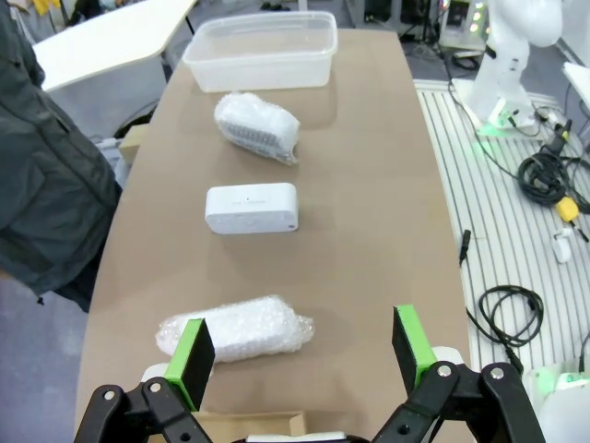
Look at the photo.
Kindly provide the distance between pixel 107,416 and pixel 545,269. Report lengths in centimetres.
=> 78.4 centimetres
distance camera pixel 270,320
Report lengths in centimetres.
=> 37.8 centimetres
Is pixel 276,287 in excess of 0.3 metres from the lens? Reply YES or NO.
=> YES
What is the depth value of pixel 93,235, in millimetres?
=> 631 millimetres
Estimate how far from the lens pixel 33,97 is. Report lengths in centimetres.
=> 43.8 centimetres
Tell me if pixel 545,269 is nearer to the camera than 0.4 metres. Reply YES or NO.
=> NO
